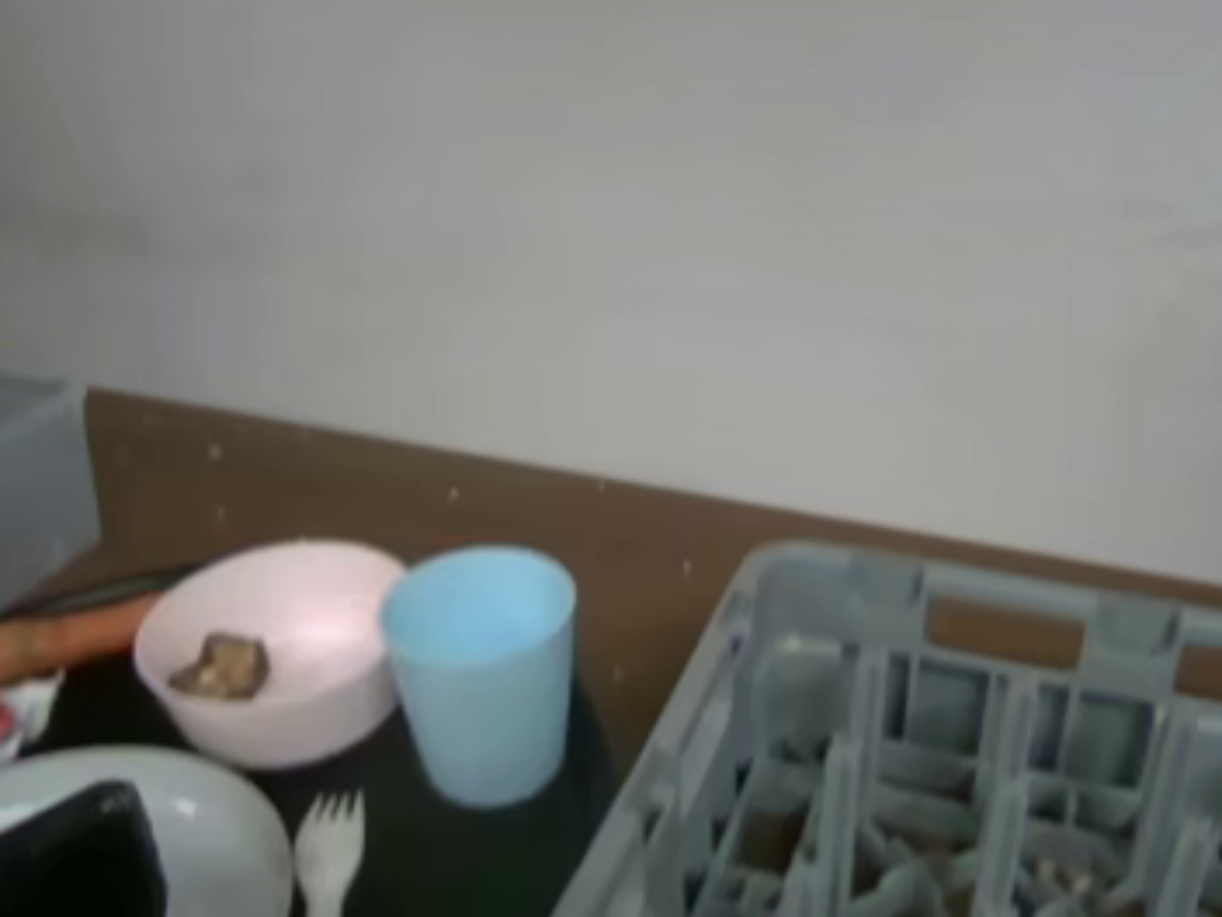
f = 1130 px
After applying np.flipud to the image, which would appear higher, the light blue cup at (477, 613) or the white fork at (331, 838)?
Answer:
The white fork
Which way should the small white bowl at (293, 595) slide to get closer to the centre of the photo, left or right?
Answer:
Right
